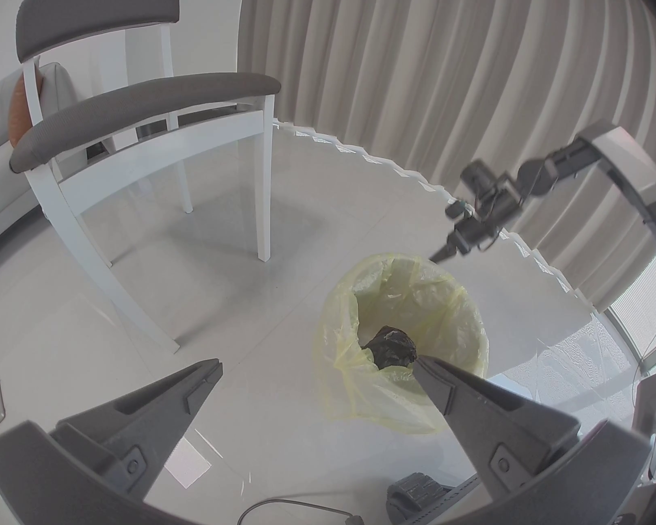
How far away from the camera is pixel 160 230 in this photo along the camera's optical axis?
1.936ft

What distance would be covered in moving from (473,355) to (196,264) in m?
0.663

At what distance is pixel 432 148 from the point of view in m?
1.114

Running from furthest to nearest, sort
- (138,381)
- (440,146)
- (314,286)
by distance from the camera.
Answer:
(440,146), (314,286), (138,381)

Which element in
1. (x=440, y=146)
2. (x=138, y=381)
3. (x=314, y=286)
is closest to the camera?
(x=138, y=381)

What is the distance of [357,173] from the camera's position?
1.133 metres

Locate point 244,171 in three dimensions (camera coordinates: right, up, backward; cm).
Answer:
(-40.9, 44.9, -93.4)

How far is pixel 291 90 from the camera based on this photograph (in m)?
1.336

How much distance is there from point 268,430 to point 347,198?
0.875 meters

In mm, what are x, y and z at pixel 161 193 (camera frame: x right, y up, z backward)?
(-714, 295, -718)

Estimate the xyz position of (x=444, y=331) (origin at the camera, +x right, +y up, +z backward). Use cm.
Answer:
(21.1, -12.3, -34.6)

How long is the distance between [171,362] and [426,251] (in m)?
0.878

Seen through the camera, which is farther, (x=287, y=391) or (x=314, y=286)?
(x=314, y=286)

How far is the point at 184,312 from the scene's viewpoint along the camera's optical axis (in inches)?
17.53

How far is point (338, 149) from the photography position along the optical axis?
1362mm

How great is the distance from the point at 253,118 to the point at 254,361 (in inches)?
18.64

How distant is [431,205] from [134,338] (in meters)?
1.322

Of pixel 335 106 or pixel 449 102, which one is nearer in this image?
pixel 449 102

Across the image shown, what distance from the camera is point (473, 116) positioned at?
0.868 metres

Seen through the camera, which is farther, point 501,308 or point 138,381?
point 501,308

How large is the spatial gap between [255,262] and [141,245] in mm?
401

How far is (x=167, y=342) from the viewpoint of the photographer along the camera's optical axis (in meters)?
0.348

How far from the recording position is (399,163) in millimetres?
1288
